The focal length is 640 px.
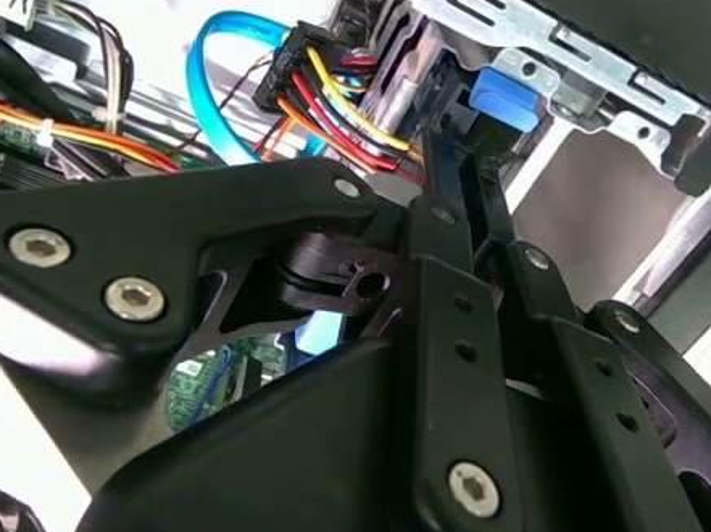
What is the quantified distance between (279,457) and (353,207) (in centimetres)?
5.0

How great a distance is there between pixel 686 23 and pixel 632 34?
0.037ft

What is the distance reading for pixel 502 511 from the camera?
0.07 m

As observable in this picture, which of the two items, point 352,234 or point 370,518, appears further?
point 352,234

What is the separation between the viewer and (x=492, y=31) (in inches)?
5.17

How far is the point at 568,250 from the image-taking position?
24.5 cm

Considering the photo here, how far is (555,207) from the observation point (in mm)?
270

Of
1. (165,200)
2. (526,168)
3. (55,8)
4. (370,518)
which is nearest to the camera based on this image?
(370,518)

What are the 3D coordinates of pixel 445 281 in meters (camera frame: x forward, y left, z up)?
(0.095, -0.014, -0.002)

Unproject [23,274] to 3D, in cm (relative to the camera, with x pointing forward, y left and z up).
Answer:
(6.9, 3.4, -0.1)

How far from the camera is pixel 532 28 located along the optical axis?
13.0cm

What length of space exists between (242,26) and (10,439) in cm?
13.6

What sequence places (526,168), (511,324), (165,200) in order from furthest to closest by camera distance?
(526,168) → (511,324) → (165,200)

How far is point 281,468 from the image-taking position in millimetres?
67

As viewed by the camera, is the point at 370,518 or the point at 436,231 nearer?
the point at 370,518

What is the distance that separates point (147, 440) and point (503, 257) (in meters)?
0.07

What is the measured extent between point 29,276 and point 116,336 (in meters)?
0.01

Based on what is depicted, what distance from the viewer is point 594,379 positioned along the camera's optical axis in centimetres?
8.8

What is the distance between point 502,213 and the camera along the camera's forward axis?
0.452ft

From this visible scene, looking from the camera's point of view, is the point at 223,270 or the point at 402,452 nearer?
the point at 402,452

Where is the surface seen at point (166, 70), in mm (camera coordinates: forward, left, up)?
(309, 91, 95)

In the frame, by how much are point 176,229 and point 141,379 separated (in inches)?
0.82

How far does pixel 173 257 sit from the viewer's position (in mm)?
80
